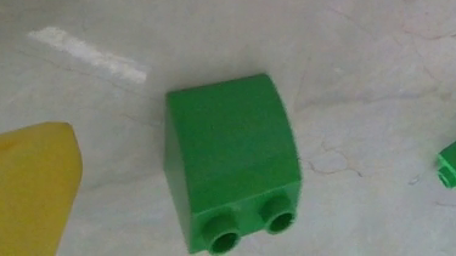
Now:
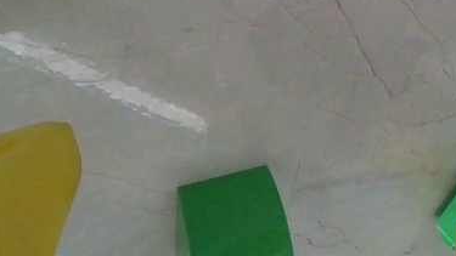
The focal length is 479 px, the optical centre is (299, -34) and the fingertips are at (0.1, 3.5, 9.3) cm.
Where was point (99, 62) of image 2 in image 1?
out of view
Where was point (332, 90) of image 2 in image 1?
out of view
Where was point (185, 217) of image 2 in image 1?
[176, 130]
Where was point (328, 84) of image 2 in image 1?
out of view
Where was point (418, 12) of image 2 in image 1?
out of view
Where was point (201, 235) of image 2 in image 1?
[196, 151]
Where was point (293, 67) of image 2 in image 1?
out of view
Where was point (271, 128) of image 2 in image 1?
[274, 28]
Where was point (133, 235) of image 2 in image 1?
[115, 148]
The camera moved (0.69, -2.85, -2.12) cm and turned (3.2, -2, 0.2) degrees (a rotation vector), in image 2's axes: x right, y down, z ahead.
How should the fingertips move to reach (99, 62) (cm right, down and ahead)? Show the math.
Match in image 1: out of view, so can't triangulate
Depth by eye ≈ 12.5 cm
Right of the camera = (x - centre x) × depth / focal length = (99 - 299) × 12.5 / 479 = -5.2 cm
Down from the camera = (y - centre y) × depth / focal length = (62 - (-34)) × 12.5 / 479 = 2.5 cm
From the fingertips = (right, down, depth) - fingertips = (-5.2, 2.5, 12.5) - (0.1, 3.5, 9.3) = (-5.3, -1.0, 3.2) cm
If I closed now, would that point be between the fingertips? no
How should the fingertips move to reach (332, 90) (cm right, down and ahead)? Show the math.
Match in image 1: out of view, so can't triangulate
Depth by eye ≈ 16.5 cm
Right of the camera = (x - centre x) × depth / focal length = (332 - 299) × 16.5 / 479 = 1.1 cm
Down from the camera = (y - centre y) × depth / focal length = (90 - (-34)) × 16.5 / 479 = 4.3 cm
From the fingertips = (right, down, depth) - fingertips = (1.1, 4.3, 16.5) - (0.1, 3.5, 9.3) = (1.0, 0.8, 7.2) cm
If I closed now, would that point be between the fingertips? no
